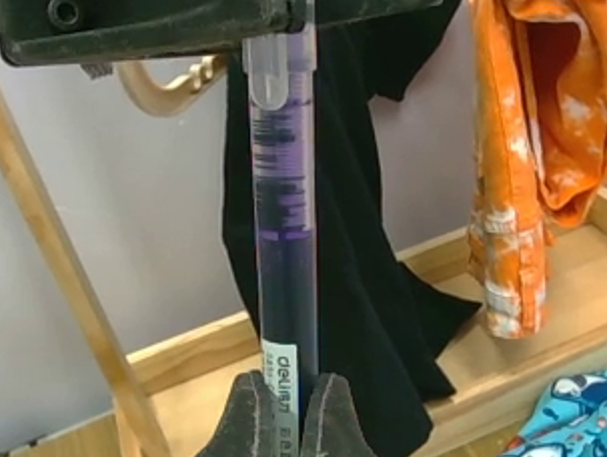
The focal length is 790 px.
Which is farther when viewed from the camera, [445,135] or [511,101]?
[445,135]

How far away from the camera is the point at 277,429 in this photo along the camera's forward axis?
11.7 cm

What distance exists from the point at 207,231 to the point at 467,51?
1.049 feet

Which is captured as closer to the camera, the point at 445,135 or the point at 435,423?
the point at 435,423

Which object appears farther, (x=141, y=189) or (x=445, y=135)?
(x=445, y=135)

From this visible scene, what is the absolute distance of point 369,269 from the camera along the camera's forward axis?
539 mm

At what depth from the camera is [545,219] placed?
666 millimetres

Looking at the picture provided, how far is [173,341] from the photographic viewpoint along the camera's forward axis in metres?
0.802

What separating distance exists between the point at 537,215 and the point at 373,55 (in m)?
0.243

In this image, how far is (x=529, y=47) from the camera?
0.566 meters

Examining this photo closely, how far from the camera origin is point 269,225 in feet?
0.414

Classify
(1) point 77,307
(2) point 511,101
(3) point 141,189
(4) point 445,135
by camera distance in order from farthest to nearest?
(4) point 445,135 → (3) point 141,189 → (1) point 77,307 → (2) point 511,101

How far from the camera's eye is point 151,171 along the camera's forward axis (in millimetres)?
762

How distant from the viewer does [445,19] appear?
758mm

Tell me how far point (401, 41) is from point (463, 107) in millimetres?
119

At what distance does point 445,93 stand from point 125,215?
346 millimetres

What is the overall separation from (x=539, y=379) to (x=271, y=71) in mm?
598

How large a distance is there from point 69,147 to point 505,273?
40.3cm

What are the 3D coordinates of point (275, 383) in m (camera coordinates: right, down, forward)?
(-0.005, 0.026, 0.130)

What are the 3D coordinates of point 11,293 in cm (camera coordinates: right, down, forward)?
(-28.4, 6.4, 77.0)

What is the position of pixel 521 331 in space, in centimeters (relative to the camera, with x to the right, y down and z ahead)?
(17.6, 8.3, 62.3)

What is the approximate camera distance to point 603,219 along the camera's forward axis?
85.0 centimetres

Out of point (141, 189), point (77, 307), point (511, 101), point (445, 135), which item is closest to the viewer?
point (511, 101)
